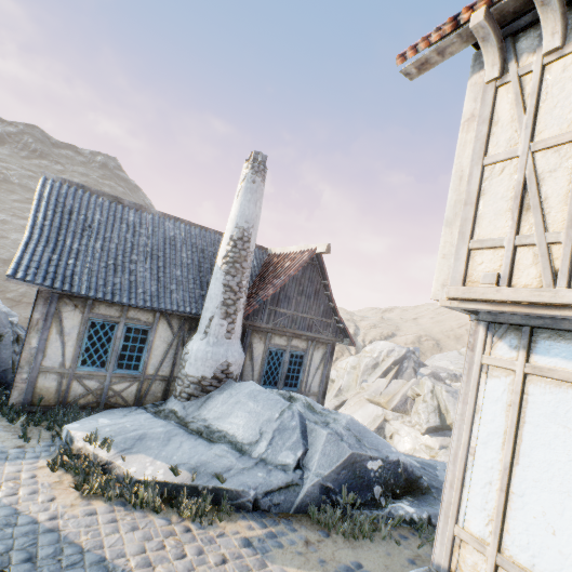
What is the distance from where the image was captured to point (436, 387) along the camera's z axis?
32.5 metres

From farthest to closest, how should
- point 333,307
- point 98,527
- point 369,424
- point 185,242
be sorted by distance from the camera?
1. point 369,424
2. point 333,307
3. point 185,242
4. point 98,527

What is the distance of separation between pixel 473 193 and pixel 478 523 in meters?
3.38

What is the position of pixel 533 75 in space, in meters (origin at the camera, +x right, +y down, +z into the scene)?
(2.41, -2.05, 3.40)

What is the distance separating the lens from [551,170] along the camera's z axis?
3094mm

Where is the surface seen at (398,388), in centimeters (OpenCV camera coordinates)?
(1156, 1062, 3559)

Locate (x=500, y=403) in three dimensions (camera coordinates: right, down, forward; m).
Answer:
(2.19, 1.21, 3.55)

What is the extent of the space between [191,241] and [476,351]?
9824 millimetres

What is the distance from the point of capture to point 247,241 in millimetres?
9924

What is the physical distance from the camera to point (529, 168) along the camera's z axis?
10.6 feet

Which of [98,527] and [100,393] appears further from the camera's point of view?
[100,393]

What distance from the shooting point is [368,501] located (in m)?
6.97

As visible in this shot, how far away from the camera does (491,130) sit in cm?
370

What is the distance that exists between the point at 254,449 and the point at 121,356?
4531mm

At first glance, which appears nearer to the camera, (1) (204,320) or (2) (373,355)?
(1) (204,320)

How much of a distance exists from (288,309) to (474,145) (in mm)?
8121

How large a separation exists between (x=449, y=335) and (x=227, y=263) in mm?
59268

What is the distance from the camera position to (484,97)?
150 inches

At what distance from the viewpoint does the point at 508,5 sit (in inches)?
137

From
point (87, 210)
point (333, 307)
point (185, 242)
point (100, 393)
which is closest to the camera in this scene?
point (100, 393)

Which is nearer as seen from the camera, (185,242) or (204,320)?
(204,320)

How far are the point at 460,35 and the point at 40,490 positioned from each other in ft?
28.0

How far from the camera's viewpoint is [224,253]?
32.3 feet
